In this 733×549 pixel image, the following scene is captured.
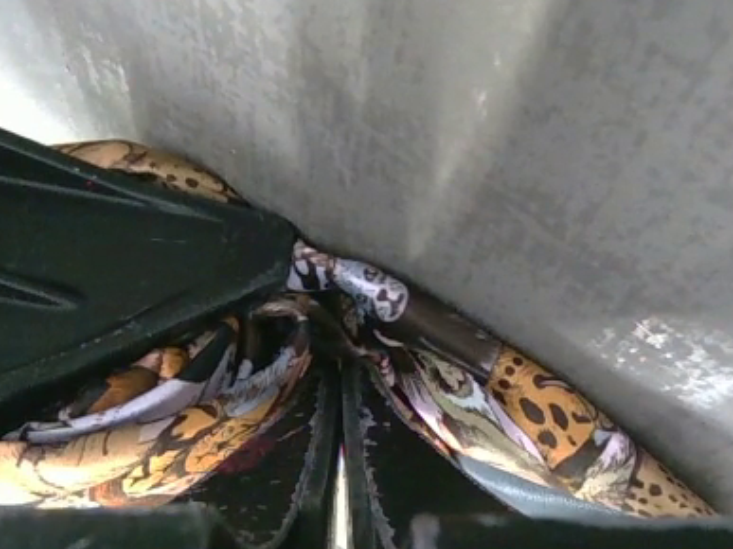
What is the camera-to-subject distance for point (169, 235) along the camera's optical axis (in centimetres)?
12.0

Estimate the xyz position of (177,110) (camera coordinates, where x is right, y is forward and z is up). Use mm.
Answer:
(-32, 123, 27)

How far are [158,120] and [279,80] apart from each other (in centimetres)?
3.9

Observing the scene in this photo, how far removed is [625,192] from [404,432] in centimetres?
4.4

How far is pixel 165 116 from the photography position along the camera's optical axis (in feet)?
0.415

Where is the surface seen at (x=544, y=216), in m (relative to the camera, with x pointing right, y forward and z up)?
(0.021, 0.088, 0.007)

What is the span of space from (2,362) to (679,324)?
0.291 feet

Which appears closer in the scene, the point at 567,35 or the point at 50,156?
the point at 567,35

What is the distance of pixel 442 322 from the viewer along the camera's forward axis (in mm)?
115

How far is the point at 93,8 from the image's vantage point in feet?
0.372

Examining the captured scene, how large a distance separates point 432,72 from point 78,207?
2.67 inches

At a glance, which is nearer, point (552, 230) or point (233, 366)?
point (552, 230)

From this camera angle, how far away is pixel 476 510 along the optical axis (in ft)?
0.252

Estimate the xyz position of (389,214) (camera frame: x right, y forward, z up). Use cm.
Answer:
(0.3, 10.8, 0.9)

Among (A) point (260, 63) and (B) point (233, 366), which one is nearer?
(A) point (260, 63)

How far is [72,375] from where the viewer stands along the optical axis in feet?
0.338

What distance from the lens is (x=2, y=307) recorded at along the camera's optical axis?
109mm

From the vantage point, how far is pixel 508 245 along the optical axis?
0.097 metres

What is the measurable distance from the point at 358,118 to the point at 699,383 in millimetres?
55

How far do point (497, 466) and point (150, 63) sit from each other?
0.270 ft

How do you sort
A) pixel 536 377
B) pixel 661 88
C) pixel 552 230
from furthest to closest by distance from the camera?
1. pixel 536 377
2. pixel 552 230
3. pixel 661 88

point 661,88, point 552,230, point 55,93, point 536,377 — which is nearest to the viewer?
point 661,88

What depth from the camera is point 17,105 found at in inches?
6.50
